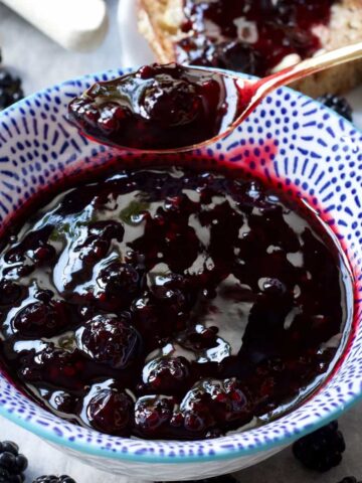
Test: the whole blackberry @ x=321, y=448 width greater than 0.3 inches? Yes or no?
Yes.

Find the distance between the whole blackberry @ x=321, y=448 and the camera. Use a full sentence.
The whole blackberry @ x=321, y=448 sits 21.9 inches from the camera.

